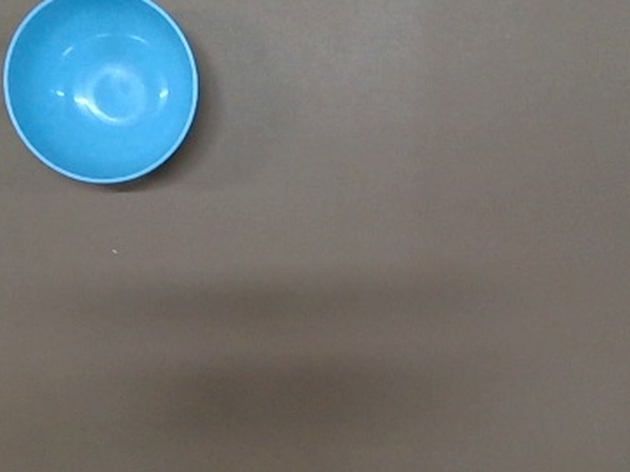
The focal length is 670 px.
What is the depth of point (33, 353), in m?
0.544
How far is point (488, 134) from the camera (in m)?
0.518
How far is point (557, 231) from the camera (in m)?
0.529
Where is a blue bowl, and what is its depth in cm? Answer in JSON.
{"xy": [99, 63], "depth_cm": 49.7}
